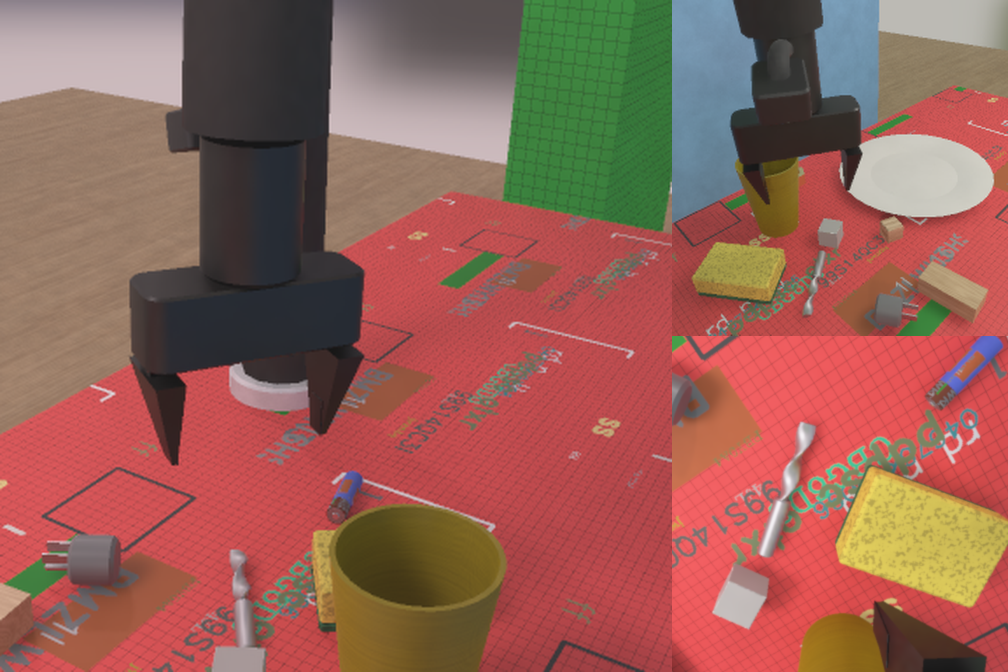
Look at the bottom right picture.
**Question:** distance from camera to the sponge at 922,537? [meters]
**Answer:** 0.260 m, roughly.

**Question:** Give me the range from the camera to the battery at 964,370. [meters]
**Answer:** The camera is 0.250 m from the battery at 964,370.

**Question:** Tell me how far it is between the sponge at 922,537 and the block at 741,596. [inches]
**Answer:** Somewhere around 4.9 in.

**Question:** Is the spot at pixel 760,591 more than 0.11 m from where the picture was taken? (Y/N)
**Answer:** Y

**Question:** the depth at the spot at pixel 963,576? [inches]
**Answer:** I'd estimate 10.7 in.

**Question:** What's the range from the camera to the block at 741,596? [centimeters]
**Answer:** About 26.4 cm from the camera.

